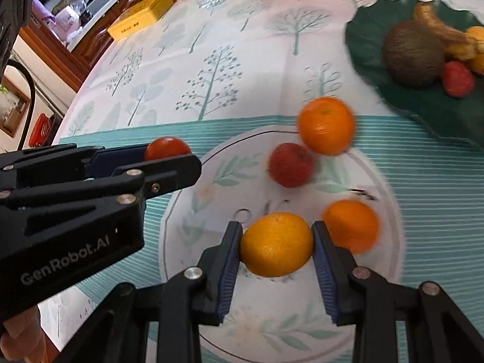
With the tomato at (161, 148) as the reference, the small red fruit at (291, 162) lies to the right in the picture.
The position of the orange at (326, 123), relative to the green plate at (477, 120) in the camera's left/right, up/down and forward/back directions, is 15.1 cm left, 1.2 cm down and 0.6 cm forward.
